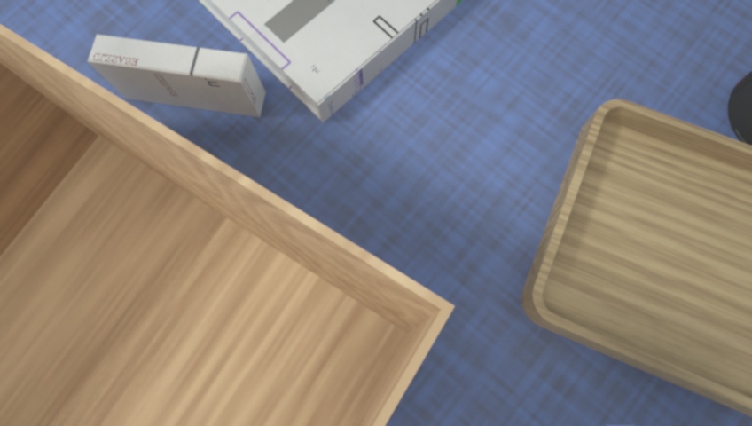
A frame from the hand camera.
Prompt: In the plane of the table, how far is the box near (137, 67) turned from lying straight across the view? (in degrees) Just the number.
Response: 9

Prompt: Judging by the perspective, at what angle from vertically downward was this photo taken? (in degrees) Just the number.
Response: 15

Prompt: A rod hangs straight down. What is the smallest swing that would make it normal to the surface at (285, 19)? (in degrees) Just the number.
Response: 0

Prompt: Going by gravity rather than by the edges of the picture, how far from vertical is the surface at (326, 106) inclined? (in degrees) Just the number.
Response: 0

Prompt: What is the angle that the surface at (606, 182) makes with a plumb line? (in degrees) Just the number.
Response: 90

